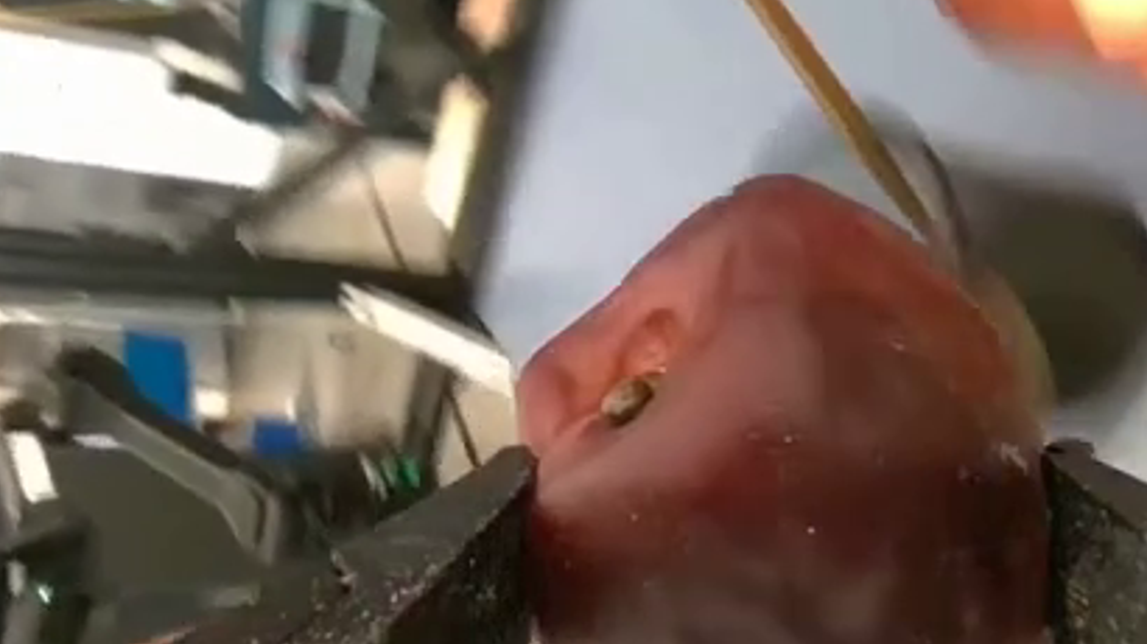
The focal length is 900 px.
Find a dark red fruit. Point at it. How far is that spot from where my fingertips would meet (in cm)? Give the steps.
Where the fingertips would meet: pixel (780, 477), depth ≈ 10.9 cm
Dark red fruit: pixel (770, 488), depth ≈ 8.7 cm
Forward = object depth - fingertip depth = 8.7 - 10.9 = -2.2 cm
Right of the fingertips ≈ -0.3 cm
Down from the fingertips ≈ -0.3 cm
Straight-line distance = √(forward² + right² + down²) = √((-2.2)² + (-0.3)² + (-0.3)²) = 2.2 cm
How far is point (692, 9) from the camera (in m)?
0.502
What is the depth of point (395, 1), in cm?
250.8
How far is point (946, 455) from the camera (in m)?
0.091
